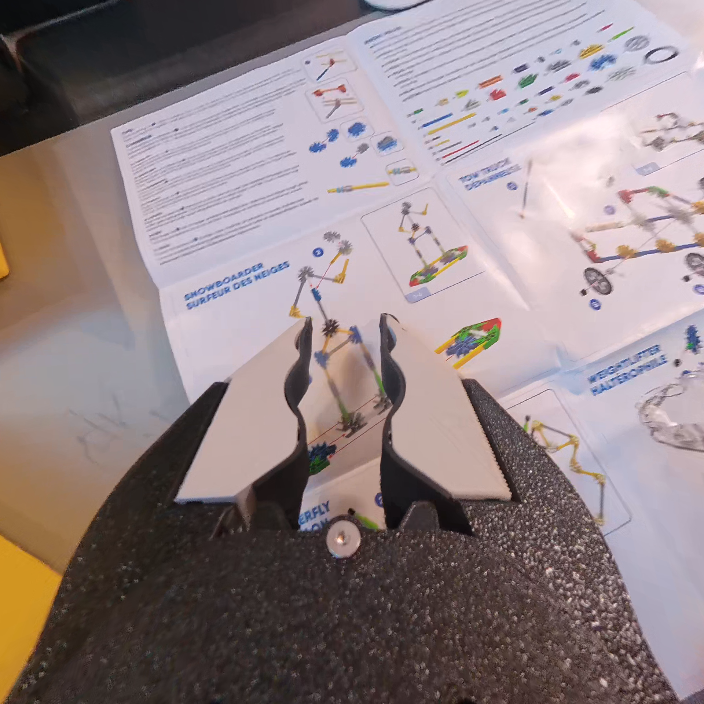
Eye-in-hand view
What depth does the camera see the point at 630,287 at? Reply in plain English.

That's 6.6 inches.

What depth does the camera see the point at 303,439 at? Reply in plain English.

That's 3.0 inches.

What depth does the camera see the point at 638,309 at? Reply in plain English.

That's 6.5 inches.

